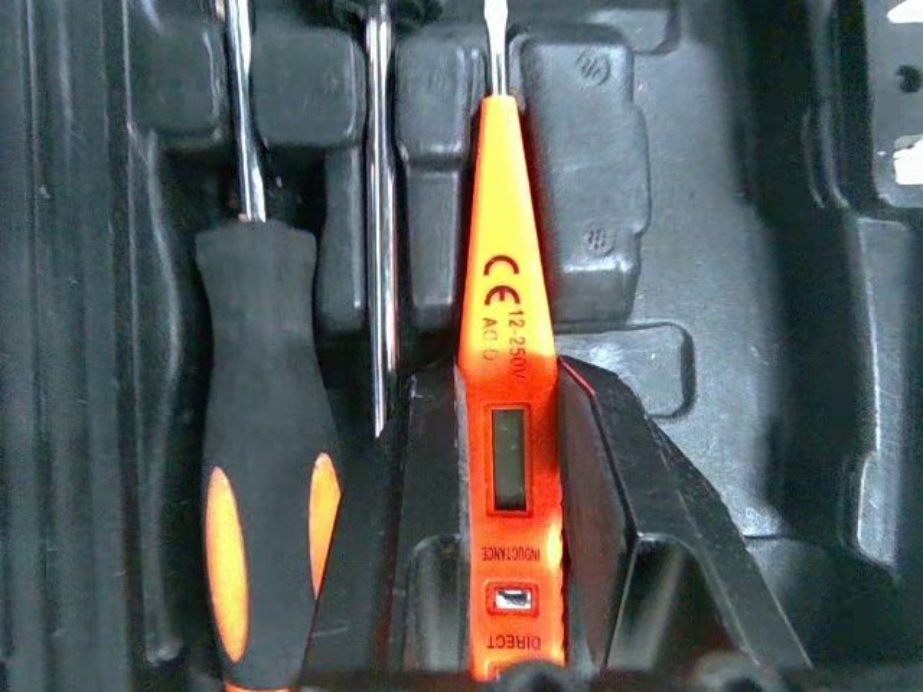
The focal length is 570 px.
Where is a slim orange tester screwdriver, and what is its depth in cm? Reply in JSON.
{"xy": [505, 418], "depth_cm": 9.4}
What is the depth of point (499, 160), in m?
0.094
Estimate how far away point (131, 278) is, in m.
0.089
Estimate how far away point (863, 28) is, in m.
0.096
